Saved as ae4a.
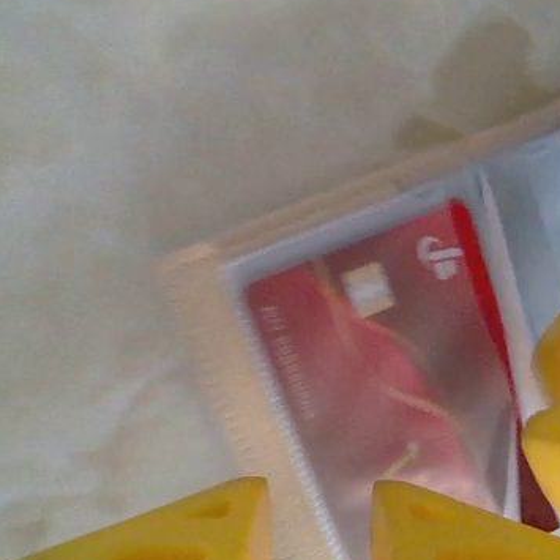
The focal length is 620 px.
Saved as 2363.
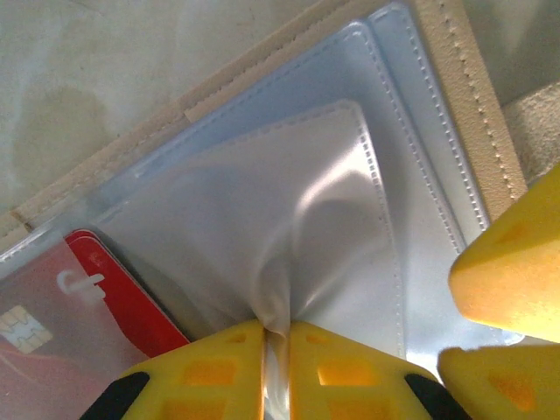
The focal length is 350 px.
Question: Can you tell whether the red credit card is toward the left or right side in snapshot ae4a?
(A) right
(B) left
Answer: A

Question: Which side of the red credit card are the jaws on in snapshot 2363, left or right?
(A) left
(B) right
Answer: B

